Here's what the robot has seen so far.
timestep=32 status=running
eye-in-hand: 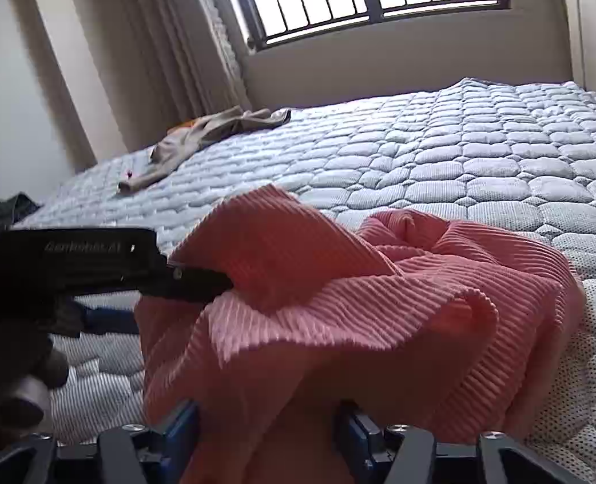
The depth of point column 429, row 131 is 70.0 centimetres.
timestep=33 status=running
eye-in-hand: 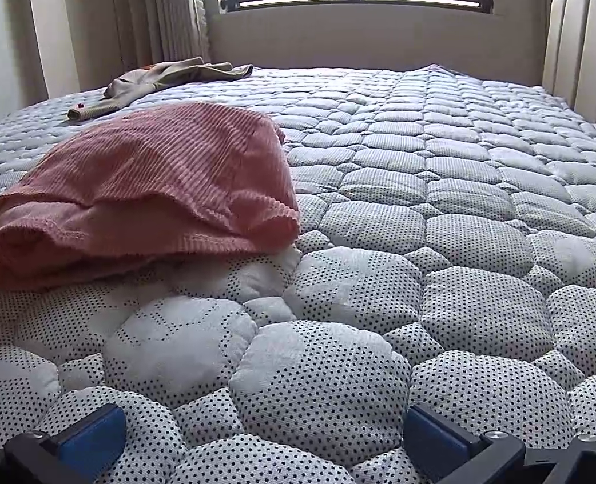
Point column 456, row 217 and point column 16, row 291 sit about 29.2 centimetres from each other.
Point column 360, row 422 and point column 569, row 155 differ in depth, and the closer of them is point column 360, row 422.
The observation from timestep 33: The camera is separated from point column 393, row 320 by 19.1 centimetres.
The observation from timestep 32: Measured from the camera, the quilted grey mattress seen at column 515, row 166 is 46.2 centimetres away.
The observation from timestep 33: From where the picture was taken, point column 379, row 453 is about 13.1 centimetres away.
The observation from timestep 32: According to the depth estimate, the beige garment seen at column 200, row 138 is 113.3 centimetres from the camera.
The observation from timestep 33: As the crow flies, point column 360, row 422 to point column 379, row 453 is 1.4 centimetres.
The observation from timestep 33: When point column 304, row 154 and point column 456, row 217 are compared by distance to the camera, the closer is point column 456, row 217.
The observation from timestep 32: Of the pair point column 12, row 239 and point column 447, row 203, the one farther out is point column 447, row 203.
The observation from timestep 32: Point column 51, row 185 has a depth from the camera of 168.6 centimetres.
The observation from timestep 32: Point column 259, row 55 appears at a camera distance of 210.0 centimetres.
